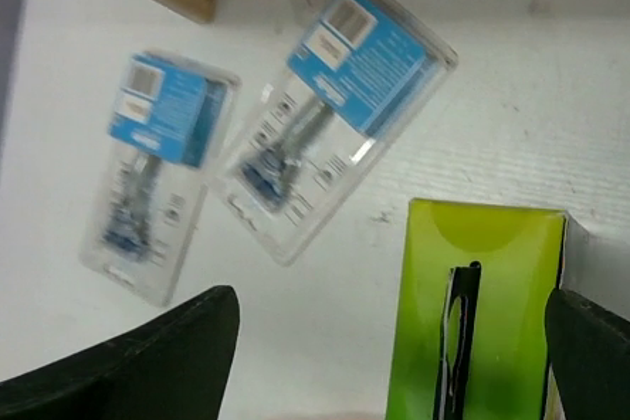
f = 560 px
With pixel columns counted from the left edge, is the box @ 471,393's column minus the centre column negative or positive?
positive
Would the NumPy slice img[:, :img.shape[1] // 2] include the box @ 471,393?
no
